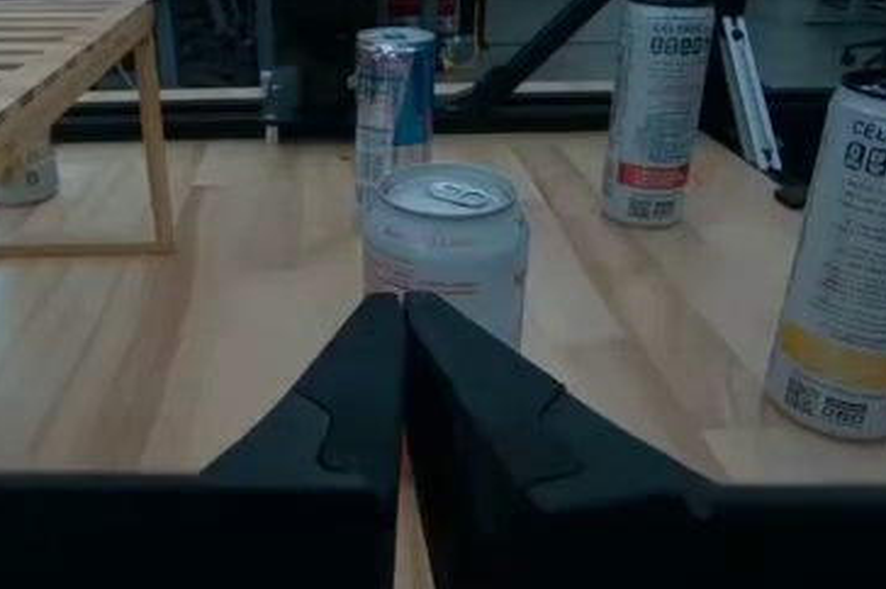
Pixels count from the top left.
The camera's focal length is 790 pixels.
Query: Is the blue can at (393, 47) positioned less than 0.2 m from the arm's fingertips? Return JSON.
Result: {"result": false}
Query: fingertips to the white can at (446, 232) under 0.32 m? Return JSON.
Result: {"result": true}
